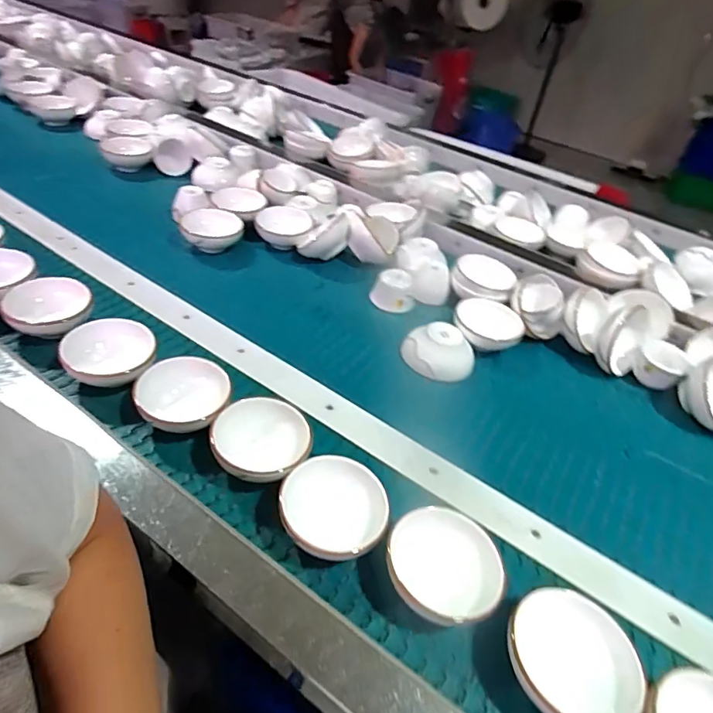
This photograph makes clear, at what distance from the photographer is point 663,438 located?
2.355 feet

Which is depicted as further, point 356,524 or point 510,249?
point 510,249

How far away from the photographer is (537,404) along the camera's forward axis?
72.7 cm

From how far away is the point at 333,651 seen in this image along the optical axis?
38.9cm

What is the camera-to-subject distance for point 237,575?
42.6 cm

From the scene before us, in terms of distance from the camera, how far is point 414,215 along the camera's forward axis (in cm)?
97.5

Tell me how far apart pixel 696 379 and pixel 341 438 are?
0.545 meters

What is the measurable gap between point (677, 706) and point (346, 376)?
1.574ft

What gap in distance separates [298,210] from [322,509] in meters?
0.674

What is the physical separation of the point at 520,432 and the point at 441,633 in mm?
301

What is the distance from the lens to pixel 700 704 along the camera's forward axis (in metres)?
0.405

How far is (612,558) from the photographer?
554 millimetres

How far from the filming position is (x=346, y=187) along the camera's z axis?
112.2cm

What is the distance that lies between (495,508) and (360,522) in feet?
0.601

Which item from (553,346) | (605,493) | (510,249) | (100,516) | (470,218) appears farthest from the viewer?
(470,218)

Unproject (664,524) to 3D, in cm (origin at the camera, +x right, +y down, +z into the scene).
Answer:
(36.8, 20.2, 60.5)

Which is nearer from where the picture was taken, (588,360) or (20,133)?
(588,360)

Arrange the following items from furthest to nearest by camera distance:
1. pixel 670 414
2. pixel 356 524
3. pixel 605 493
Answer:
1. pixel 670 414
2. pixel 605 493
3. pixel 356 524

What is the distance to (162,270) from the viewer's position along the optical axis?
852mm

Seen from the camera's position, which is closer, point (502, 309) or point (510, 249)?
point (502, 309)

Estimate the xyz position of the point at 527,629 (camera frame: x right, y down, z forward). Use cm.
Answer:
(14.7, 23.7, 42.8)

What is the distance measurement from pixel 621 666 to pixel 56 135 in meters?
1.462

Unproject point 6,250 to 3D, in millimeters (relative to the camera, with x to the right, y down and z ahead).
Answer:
(-518, -156, 704)
